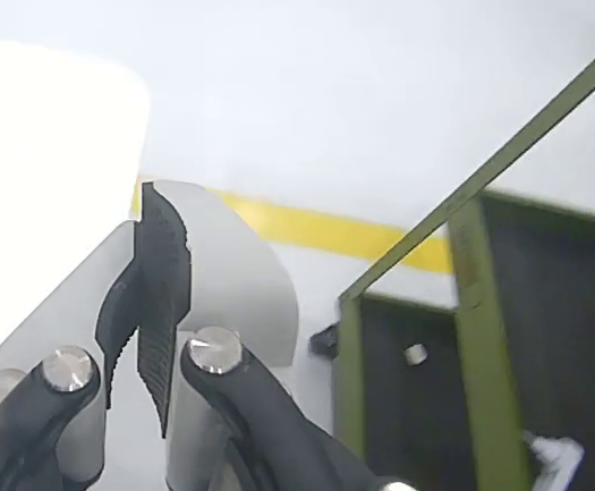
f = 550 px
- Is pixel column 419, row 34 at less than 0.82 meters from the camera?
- nope
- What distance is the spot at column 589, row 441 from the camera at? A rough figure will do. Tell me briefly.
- 0.7 meters.
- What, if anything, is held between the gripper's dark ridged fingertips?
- Nothing can be seen held between the fingertips.
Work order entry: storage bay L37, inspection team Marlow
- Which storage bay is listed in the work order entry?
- The work order lists storage bay L37.
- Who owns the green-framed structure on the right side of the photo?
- The photo can't tell us who owns it.
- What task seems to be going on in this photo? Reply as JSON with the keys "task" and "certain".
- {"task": "possibly moving a gripper near a green-framed structure with dark compartments to pick or place items", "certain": false}
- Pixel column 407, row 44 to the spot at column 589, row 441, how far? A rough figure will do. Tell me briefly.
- Looks like 1.3 meters.
